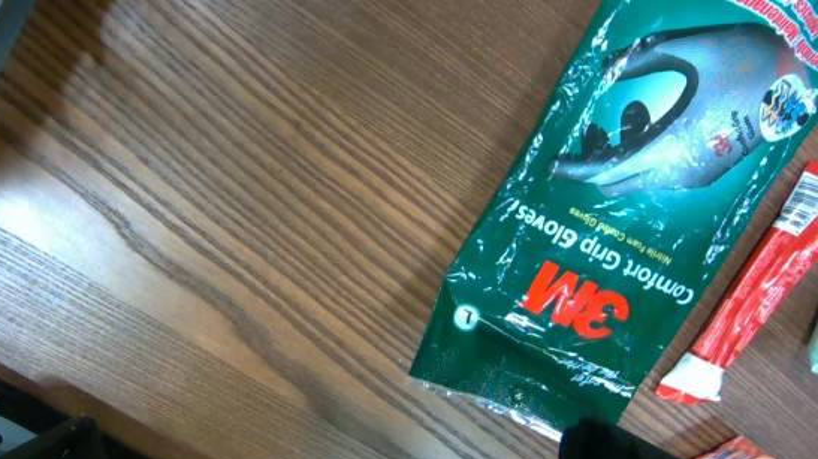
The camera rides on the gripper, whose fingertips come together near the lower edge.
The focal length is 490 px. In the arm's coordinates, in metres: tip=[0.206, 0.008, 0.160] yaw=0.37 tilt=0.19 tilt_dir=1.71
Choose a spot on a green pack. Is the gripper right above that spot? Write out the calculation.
Green pack: at (676, 121)
Where the gripper would land: (325, 246)
Gap right in the image ≈ 0.172 m
Gap up in the image ≈ 0.066 m
Image right, in the arm's axes = (cos(yaw), sin(yaw)) = (cos(0.37), sin(0.37)) = (0.932, 0.362)
Image up, in the arm's axes = (-sin(yaw), cos(yaw)) = (-0.362, 0.932)
Move = gap right × image right + gap up × image up = 0.172 × (0.932, 0.362) + 0.066 × (-0.362, 0.932) = (0.136, 0.124) m
Goal = tip + move = (0.206, 0.008) + (0.136, 0.124) = (0.342, 0.132) m
Length of the move = √(0.136² + 0.124²) = 0.184 m
Lined up (within 0.02 m)? 0.184 ≥ 0.02, so no
